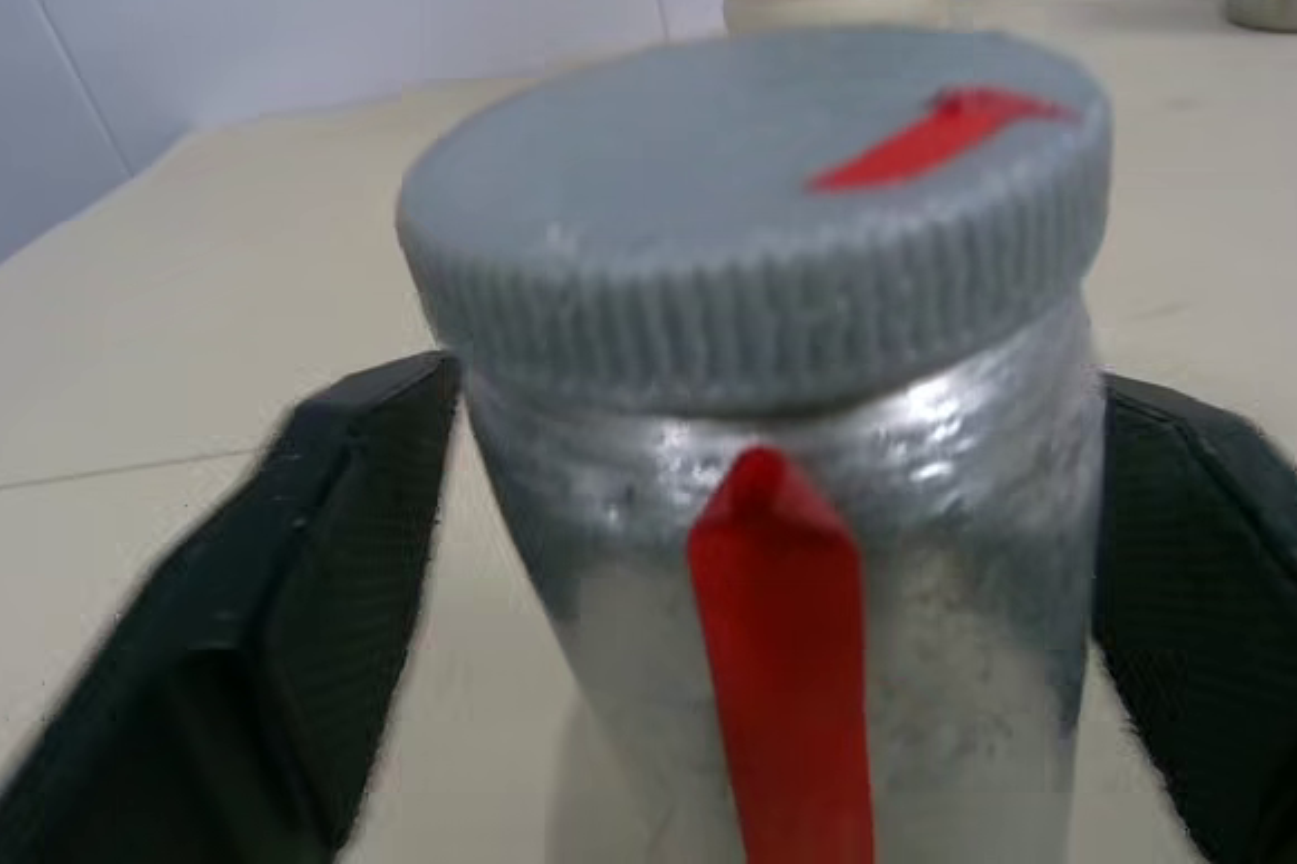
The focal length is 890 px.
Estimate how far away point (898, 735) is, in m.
0.066
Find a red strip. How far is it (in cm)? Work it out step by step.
Pixel: (972, 114)
Opposite edges: (810, 182), (1028, 97)
Span in the image = √((1028 − 810)² + (182 − 97)²) = 234 px
Real span ≈ 1.5 cm
Depth = focal length × real span ÷ span in the image = 890 × 1.5 ÷ 234 = 5.7 cm
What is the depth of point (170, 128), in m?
0.690
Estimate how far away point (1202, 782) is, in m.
0.067
